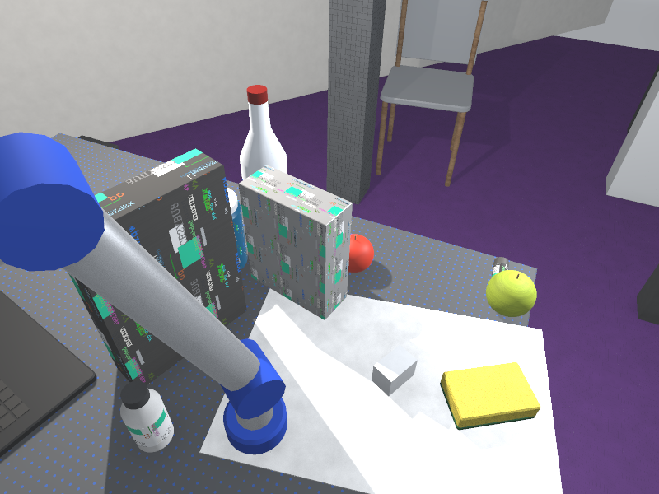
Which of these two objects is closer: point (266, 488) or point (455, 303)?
point (266, 488)

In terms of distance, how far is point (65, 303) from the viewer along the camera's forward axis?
78.5cm

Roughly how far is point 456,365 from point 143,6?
102.01 inches

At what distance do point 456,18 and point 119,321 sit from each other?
235.0 cm

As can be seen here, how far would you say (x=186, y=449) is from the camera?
611mm

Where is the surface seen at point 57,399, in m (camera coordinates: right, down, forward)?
(-0.369, 0.207, 0.646)

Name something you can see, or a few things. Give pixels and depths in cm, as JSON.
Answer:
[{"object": "block", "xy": [394, 370], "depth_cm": 65.6}, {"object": "sponge", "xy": [488, 395], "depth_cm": 63.9}, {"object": "box", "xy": [297, 239], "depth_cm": 68.4}, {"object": "bottle", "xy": [146, 417], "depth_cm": 55.9}]

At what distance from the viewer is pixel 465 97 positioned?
2.329 meters

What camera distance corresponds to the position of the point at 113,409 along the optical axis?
25.57 inches

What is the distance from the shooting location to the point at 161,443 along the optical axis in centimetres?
60.4

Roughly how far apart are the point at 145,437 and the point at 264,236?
31.7cm

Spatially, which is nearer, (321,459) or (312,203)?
(321,459)

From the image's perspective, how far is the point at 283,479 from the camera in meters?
0.586

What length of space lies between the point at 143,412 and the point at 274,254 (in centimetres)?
29.2

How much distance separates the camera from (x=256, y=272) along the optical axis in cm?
81.1

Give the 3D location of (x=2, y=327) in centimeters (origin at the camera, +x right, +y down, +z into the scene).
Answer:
(-50.4, 12.4, 73.3)

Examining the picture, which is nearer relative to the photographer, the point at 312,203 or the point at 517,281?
the point at 312,203

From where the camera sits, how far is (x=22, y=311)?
2.480 ft
